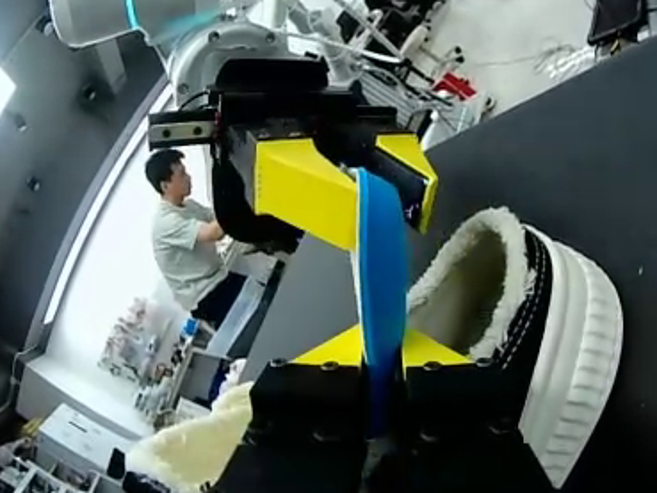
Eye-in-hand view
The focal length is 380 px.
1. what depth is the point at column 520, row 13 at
75.4 in
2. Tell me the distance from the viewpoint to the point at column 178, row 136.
6.3 in
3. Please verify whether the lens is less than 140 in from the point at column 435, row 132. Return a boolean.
True
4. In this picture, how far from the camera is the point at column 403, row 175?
5.3 in
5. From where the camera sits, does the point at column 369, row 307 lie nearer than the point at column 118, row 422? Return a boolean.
True
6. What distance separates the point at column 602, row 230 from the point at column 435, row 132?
64.8 in
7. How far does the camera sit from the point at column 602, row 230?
4.8 in
